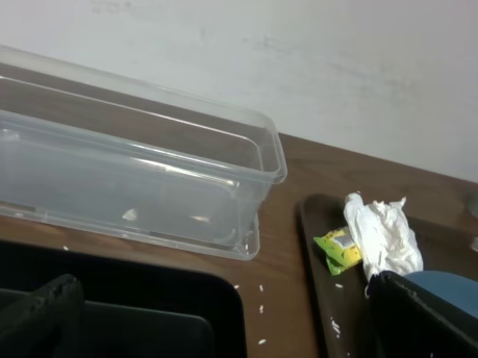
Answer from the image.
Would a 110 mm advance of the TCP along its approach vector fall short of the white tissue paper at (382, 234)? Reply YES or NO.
YES

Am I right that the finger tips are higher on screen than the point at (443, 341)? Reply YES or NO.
YES.

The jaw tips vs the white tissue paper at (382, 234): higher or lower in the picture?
The jaw tips are lower in the picture.

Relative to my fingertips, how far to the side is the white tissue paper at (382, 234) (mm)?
Looks like 169 mm right.

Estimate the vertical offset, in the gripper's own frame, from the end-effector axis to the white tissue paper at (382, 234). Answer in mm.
It's 147 mm down in the gripper's frame.

